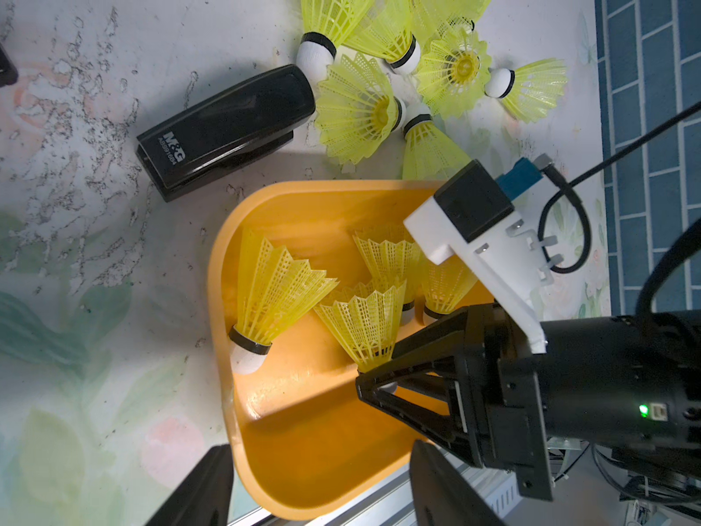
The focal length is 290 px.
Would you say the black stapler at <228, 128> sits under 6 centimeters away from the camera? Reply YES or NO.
NO
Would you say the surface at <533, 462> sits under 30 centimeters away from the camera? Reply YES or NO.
YES
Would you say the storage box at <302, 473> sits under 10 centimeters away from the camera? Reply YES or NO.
NO
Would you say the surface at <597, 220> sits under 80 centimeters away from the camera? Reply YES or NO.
YES
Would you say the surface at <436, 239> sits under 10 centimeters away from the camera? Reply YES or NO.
NO
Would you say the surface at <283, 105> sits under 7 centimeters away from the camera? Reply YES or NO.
NO
